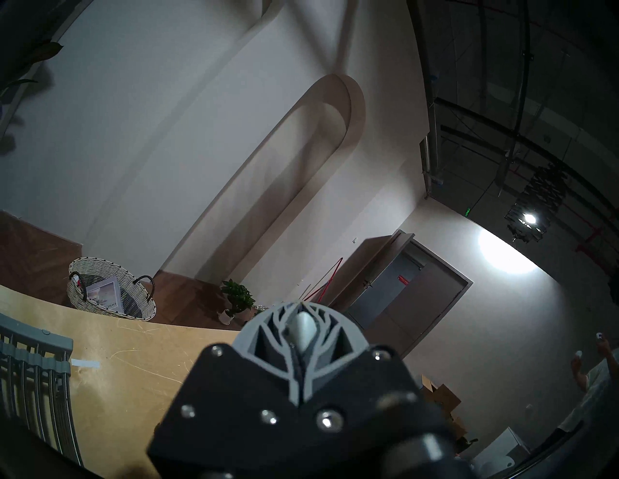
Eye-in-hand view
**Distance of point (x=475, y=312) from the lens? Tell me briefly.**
3.39 m from the camera.

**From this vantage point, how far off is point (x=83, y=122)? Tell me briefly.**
Depth: 1.01 m.

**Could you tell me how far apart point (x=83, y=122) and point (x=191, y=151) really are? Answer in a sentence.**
I get 0.63 m.

